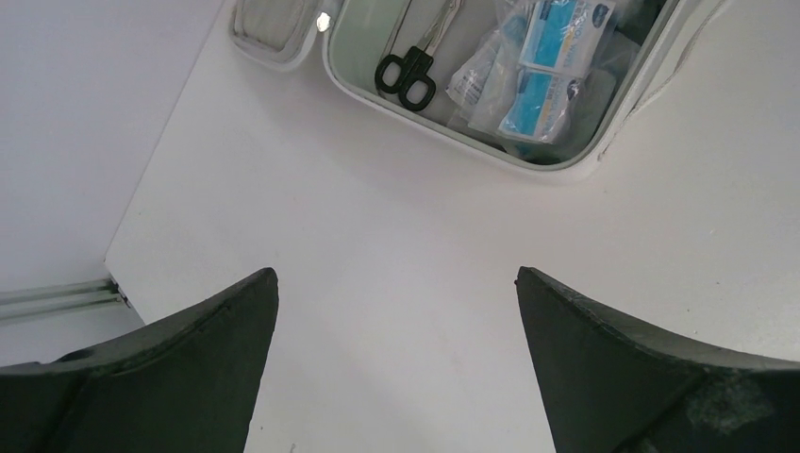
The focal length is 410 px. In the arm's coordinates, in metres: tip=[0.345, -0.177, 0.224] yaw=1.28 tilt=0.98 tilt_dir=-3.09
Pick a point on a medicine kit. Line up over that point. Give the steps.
Medicine kit: at (515, 75)
Where the gripper would land: (516, 254)
Offset right in the picture ~ 0.011 m
Offset up in the picture ~ 0.132 m
Picture right, in the arm's axes = (cos(yaw), sin(yaw)) = (cos(1.28), sin(1.28)) = (0.287, 0.958)
Picture up, in the arm's axes = (-sin(yaw), cos(yaw)) = (-0.958, 0.287)
Move = offset right * picture right + offset up * picture up = 0.011 * (0.287, 0.958) + 0.132 * (-0.958, 0.287) = (-0.123, 0.048) m
New position = tip + move = (0.345, -0.177) + (-0.123, 0.048) = (0.222, -0.129) m
Length of the move = sqrt((-0.123)**2 + 0.048**2) = 0.132 m
Lined up before the move (within 0.02 m)? 0.132 >= 0.02, so no
